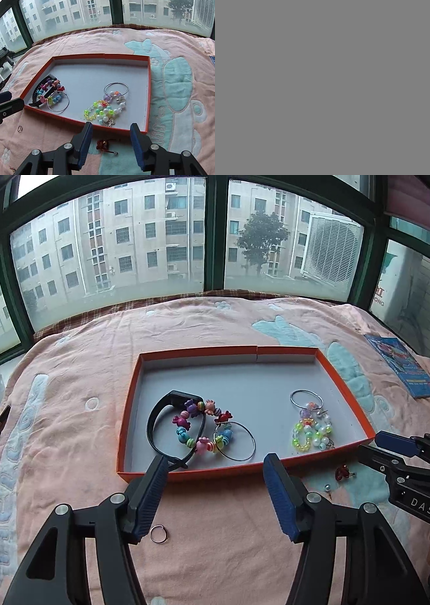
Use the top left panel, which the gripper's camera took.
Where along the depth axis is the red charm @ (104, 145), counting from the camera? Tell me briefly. The red charm @ (104, 145) sits 14.7 centimeters from the camera.
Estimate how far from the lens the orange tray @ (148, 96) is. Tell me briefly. Looking through the camera, the orange tray @ (148, 96) is about 18.5 centimeters away.
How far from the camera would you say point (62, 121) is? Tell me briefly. Point (62, 121) has a depth from the camera of 18.8 centimeters.
